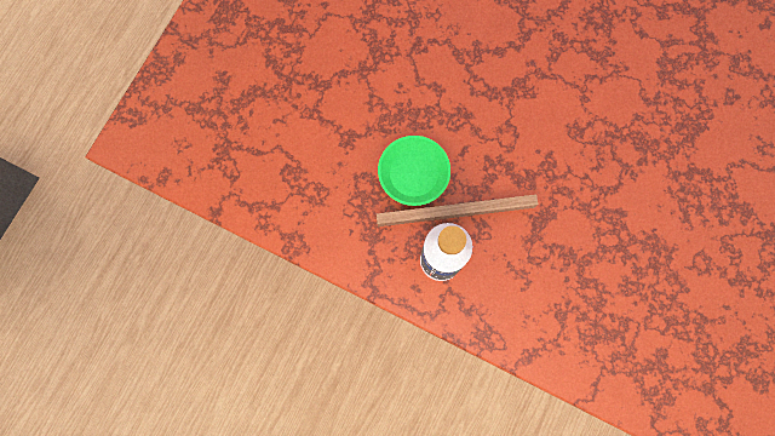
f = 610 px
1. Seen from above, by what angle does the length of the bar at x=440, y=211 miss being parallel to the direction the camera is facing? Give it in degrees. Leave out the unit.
86
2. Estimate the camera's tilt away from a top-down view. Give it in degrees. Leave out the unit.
12
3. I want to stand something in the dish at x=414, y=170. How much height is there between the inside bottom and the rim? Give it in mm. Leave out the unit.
15
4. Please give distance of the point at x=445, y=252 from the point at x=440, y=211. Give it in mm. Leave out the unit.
153
